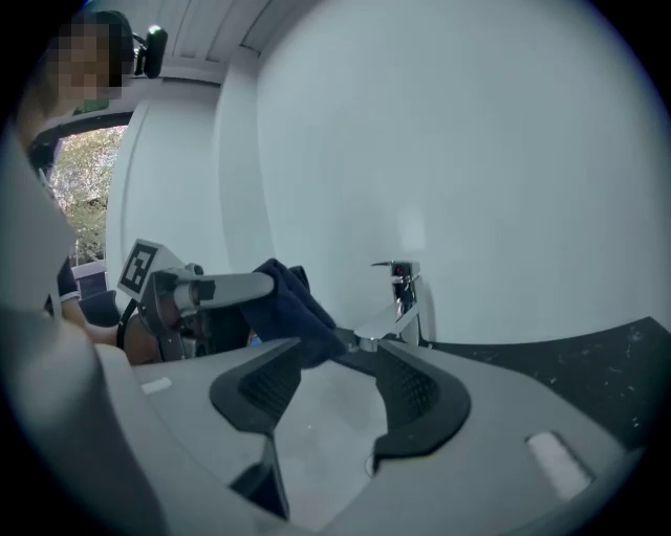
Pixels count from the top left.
From the viewpoint of this photo, the chrome faucet located at (398, 297) is 23.5 centimeters away.
The distance between the camera and the surface at (367, 204) comes out to 33.7 centimeters.
Looking through the camera, the surface at (215, 289) is about 12.8 centimeters away.
The distance from the chrome faucet located at (398, 297) to the surface at (215, 289) is 23.9 centimeters.
Judging by eye, the surface at (257, 226) is 59.9 centimeters from the camera.
